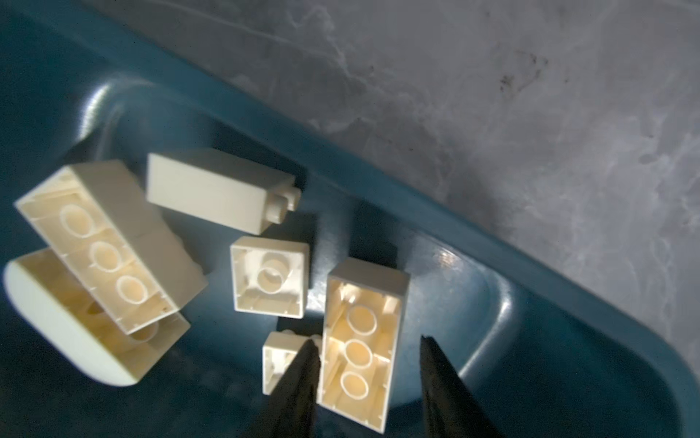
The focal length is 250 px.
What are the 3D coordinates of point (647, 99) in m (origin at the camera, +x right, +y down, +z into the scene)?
(0.110, -0.041, 0.095)

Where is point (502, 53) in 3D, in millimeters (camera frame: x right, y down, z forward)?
(52, -56, 94)

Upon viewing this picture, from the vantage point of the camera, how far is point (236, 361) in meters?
0.14

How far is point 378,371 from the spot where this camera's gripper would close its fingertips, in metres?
0.02

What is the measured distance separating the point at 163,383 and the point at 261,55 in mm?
158

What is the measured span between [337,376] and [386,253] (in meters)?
0.06

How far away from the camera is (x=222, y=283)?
0.12 meters

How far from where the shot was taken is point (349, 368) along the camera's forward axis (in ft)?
0.36

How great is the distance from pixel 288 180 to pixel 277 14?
6.0 centimetres

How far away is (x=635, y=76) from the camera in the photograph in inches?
3.68

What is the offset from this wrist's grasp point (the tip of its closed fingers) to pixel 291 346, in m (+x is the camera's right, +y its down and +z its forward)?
(-0.036, 0.013, 0.029)

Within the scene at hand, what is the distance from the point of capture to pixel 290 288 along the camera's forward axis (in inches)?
4.39

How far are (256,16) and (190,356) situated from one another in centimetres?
16.2

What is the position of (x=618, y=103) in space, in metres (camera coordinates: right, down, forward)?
(0.099, -0.040, 0.096)

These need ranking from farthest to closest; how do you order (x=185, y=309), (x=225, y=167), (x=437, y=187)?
1. (x=185, y=309)
2. (x=437, y=187)
3. (x=225, y=167)

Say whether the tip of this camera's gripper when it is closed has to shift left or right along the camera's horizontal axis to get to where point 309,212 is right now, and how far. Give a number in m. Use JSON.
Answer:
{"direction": "left", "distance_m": 0.025}

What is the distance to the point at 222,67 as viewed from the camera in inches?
3.95

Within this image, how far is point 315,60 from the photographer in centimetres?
9.8

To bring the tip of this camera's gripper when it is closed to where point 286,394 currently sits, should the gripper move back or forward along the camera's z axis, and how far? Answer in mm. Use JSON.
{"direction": "back", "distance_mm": 31}

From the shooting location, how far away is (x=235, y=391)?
138 millimetres

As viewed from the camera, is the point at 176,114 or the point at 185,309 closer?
the point at 176,114

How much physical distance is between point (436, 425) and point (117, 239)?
0.441ft

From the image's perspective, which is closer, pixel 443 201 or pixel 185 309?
pixel 443 201

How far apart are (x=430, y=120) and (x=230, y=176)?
78mm

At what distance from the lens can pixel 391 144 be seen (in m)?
0.10

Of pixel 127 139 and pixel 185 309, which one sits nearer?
pixel 127 139

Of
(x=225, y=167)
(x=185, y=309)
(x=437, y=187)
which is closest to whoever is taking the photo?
(x=225, y=167)
